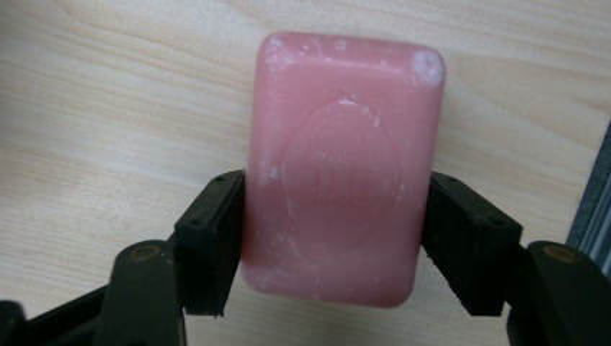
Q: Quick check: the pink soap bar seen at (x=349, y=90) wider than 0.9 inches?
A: Yes
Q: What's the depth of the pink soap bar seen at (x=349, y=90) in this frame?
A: 75 millimeters
